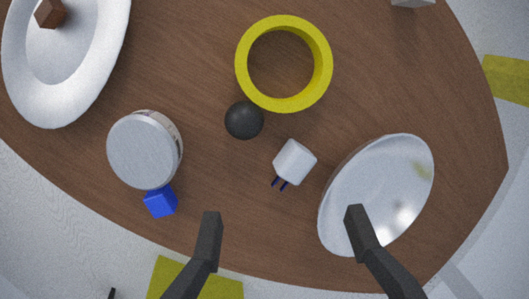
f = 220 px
Q1. Estimate the gripper-frame move that brings the fingertips to the block located at column 57, row 19. A rough figure will do.
A1. 10in left, 6in up and 5in forward

Q2. Estimate the gripper-frame move that brings the fingertips to the point at column 151, row 129. A rough figure will do.
A2. 5in left, 1in up and 4in forward

Q3. Estimate the gripper-frame move that brings the fingertips to the ball. A rough figure will do.
A3. 1in left, 1in up and 4in forward

